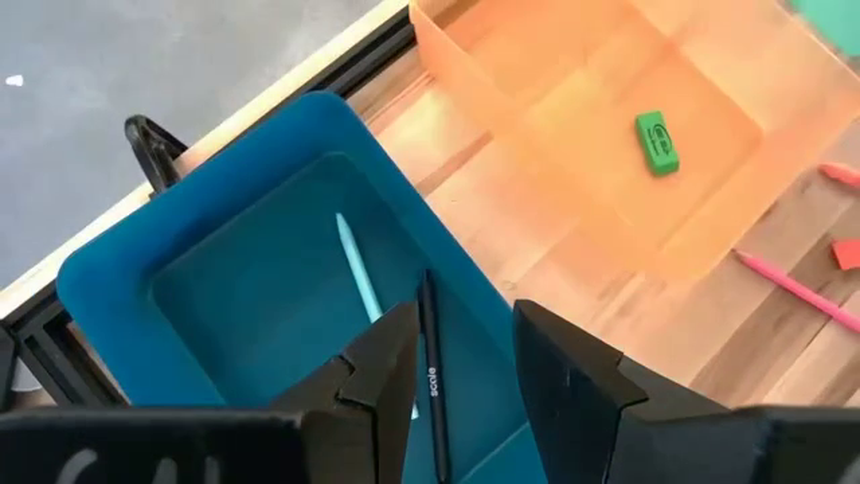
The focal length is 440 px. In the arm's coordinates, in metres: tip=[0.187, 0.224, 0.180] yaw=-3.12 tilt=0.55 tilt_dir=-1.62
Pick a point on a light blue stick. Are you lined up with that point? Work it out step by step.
Light blue stick: pixel (347, 241)
Where the gripper would land: (436, 331)
Error right in the image ≈ -0.063 m
Error up in the image ≈ 0.060 m
Image right, in the arm's axes = (cos(yaw), sin(yaw)) = (cos(-3.12), sin(-3.12)) = (-1.000, -0.022)
Image up, in the arm's axes = (-sin(yaw), cos(yaw)) = (0.022, -1.000)
Move = error right × image right + error up × image up = -0.063 × (-1.000, -0.022) + 0.060 × (0.022, -1.000) = (0.064, -0.059) m
New position = tip + move = (0.187, 0.224) + (0.064, -0.059) = (0.251, 0.165) m
Distance to move = √(0.064² + (-0.059)²) = 0.087 m
Lined up (within 0.02 m)? 0.087 ≥ 0.02, so no
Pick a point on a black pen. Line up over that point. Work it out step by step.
Black pen: pixel (425, 289)
Where the gripper would land: (436, 331)
Error right in the image ≈ -0.008 m
Error up in the image ≈ 0.027 m
Image right, in the arm's axes = (cos(yaw), sin(yaw)) = (cos(-3.12), sin(-3.12)) = (-1.000, -0.022)
Image up, in the arm's axes = (-sin(yaw), cos(yaw)) = (0.022, -1.000)
Move = error right × image right + error up × image up = -0.008 × (-1.000, -0.022) + 0.027 × (0.022, -1.000) = (0.009, -0.027) m
New position = tip + move = (0.187, 0.224) + (0.009, -0.027) = (0.196, 0.197) m
Distance to move = √(0.009² + (-0.027)²) = 0.028 m
Lined up before moving (within 0.02 m)? 0.028 ≥ 0.02, so no
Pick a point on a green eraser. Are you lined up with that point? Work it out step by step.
Green eraser: pixel (655, 139)
Where the gripper would land: (436, 331)
Error right in the image ≈ 0.165 m
Error up in the image ≈ 0.140 m
Image right, in the arm's axes = (cos(yaw), sin(yaw)) = (cos(-3.12), sin(-3.12)) = (-1.000, -0.022)
Image up, in the arm's axes = (-sin(yaw), cos(yaw)) = (0.022, -1.000)
Move = error right × image right + error up × image up = 0.165 × (-1.000, -0.022) + 0.140 × (0.022, -1.000) = (-0.162, -0.144) m
New position = tip + move = (0.187, 0.224) + (-0.162, -0.144) = (0.025, 0.080) m
Distance to move = √((-0.162)² + (-0.144)²) = 0.217 m
Lined up (within 0.02 m)? 0.217 ≥ 0.02, so no
